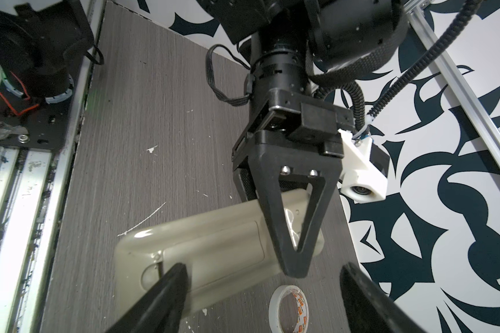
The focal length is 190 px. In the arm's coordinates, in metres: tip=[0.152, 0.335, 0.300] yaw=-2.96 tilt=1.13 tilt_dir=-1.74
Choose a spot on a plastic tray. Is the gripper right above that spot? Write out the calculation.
Plastic tray: at (210, 243)
Going straight down, the gripper lands at: (233, 275)
Offset right in the image ≈ -0.017 m
Offset up in the image ≈ 0.015 m
Image right, in the arm's axes = (cos(yaw), sin(yaw)) = (cos(-2.96), sin(-2.96)) = (-0.984, -0.181)
Image up, in the arm's axes = (-sin(yaw), cos(yaw)) = (0.181, -0.984)
Move = offset right · image right + offset up · image up = -0.017 · (-0.984, -0.181) + 0.015 · (0.181, -0.984) = (0.019, -0.012) m
New position = tip + move = (0.152, 0.335) + (0.019, -0.012) = (0.171, 0.323) m
Length of the move = √(0.019² + (-0.012)²) = 0.022 m
Lined up (within 0.02 m)? 0.022 ≥ 0.02, so no
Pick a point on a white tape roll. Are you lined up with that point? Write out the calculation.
White tape roll: at (287, 307)
Going straight down, the gripper lands at: (233, 275)
Offset right in the image ≈ 0.278 m
Offset up in the image ≈ -0.041 m
Image right, in the arm's axes = (cos(yaw), sin(yaw)) = (cos(-2.96), sin(-2.96)) = (-0.984, -0.181)
Image up, in the arm's axes = (-sin(yaw), cos(yaw)) = (0.181, -0.984)
Move = offset right · image right + offset up · image up = 0.278 · (-0.984, -0.181) + (-0.041) · (0.181, -0.984) = (-0.281, -0.010) m
New position = tip + move = (0.152, 0.335) + (-0.281, -0.010) = (-0.129, 0.325) m
Length of the move = √((-0.281)² + (-0.010)²) = 0.281 m
Lined up (within 0.02 m)? 0.281 ≥ 0.02, so no
